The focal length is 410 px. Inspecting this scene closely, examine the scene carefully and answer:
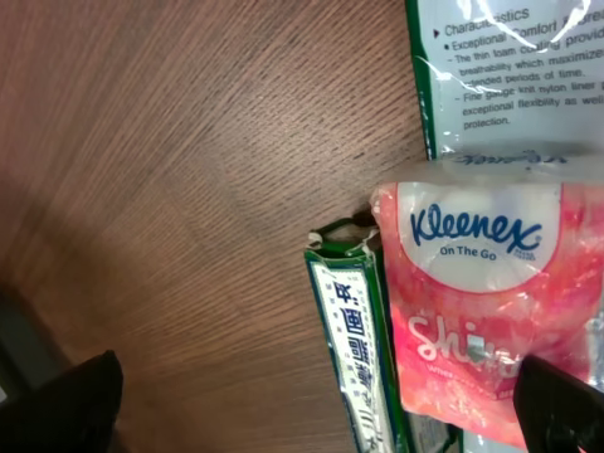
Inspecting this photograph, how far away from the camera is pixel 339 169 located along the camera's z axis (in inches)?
5.93

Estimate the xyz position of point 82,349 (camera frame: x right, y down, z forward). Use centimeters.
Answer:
(-18.0, 10.1, 34.1)

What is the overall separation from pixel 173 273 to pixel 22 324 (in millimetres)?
234

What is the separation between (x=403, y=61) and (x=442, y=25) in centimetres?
2.4

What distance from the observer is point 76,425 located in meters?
0.080

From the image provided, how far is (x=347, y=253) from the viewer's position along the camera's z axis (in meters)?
0.125

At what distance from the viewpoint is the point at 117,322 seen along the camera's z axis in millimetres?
289

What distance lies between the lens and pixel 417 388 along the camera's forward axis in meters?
0.116

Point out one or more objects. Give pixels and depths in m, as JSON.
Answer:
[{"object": "green package", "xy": [550, 76], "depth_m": 0.091}, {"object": "narrow pack", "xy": [352, 340], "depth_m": 0.137}, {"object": "pink Kleenex tissue pack", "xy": [498, 302], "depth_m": 0.091}]

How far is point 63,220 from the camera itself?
0.911ft

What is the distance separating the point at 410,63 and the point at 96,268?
243 mm

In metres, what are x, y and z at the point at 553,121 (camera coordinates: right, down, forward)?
(0.061, -0.025, 0.095)

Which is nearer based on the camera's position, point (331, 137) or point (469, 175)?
point (469, 175)

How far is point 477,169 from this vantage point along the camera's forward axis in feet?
0.320

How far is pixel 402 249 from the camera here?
10.3 cm

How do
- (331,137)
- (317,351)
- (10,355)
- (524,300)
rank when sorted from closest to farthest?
(524,300) → (331,137) → (317,351) → (10,355)

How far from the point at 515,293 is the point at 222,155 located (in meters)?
0.131
